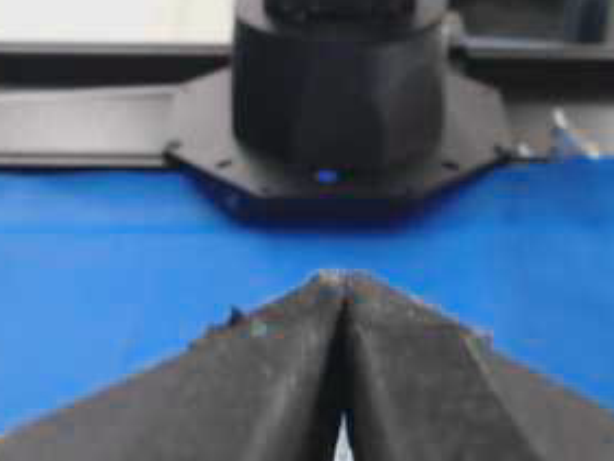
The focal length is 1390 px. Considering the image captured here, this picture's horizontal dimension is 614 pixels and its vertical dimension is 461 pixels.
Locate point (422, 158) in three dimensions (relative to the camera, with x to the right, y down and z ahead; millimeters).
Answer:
(67, -42, 811)

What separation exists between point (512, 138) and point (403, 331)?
718 mm

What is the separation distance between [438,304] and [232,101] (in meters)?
0.201

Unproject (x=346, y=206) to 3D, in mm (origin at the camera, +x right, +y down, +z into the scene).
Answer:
(22, -13, 779)

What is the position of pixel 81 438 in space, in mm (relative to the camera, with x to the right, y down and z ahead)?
(-17, 16, 104)

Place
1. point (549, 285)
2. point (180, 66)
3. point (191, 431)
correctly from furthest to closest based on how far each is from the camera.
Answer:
point (180, 66), point (549, 285), point (191, 431)

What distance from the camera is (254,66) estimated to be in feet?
2.590

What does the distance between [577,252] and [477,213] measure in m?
0.067

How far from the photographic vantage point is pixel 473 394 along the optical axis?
0.115 metres

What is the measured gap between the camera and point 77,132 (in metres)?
0.893

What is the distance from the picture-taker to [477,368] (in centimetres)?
12.2

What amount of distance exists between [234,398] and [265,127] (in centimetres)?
69.1

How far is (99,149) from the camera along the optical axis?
86.7 centimetres

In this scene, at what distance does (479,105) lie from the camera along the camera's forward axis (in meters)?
0.876

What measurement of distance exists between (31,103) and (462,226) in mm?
317

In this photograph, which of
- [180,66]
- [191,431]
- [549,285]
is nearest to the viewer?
[191,431]

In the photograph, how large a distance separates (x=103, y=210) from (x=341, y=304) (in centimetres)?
66.2

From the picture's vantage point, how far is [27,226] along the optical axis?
30.95 inches

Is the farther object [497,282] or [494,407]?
[497,282]

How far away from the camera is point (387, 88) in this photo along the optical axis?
77.4 cm

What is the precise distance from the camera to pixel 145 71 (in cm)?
95.7

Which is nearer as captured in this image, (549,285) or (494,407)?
(494,407)
